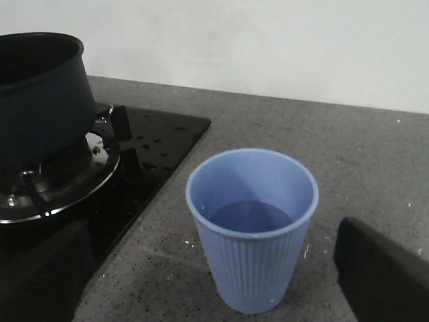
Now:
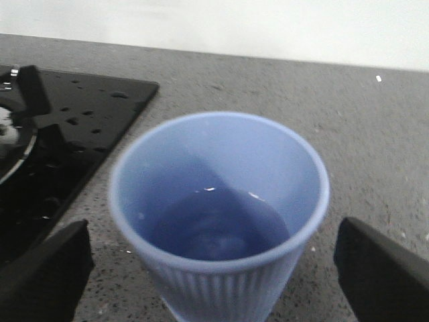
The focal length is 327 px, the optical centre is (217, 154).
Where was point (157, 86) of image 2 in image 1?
[210, 122]
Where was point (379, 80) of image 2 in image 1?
[398, 122]
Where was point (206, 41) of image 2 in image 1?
[250, 85]
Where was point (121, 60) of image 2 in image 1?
[181, 99]
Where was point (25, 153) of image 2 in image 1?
[114, 168]
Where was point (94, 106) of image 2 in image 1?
[161, 136]
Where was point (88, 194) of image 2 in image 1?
[158, 200]
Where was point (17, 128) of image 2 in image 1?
[107, 150]
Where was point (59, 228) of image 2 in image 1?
[138, 222]
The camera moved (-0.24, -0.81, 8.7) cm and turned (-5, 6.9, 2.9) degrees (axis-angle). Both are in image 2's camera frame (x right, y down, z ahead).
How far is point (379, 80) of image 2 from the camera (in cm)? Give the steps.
Match in image 1: (398, 122)
Lens distortion: small
With the camera's turn undone = (398, 122) rotated by (5, -6.9, -2.9) degrees = (349, 88)
Parallax in x = 349 - 379 = -30 px
Pixels from centre = 349 - 217 = 132 px
Depth = (focal length * move right - pixels from centre * move ahead) / parallax = (327 * (-0.24) - 132 * 8.7) / (-30) = (-78.48 - 1148.4) / (-30) = -1226.88 / (-30) = 40.9 cm
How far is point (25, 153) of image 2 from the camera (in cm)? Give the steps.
Match in image 1: (114, 168)
Lens distortion: small
With the camera's turn undone = (114, 168) rotated by (5, -6.9, -2.9) degrees = (69, 146)
Parallax in x = 69 - 25 = 44 px
Pixels from centre = 69 - 217 = -148 px
Depth = (focal length * move right - pixels from centre * move ahead) / parallax = (327 * (-0.24) - (-148) * 8.7) / 44 = (-78.48 - (-1287.6)) / 44 = 1209.12 / 44 = 27.5 cm
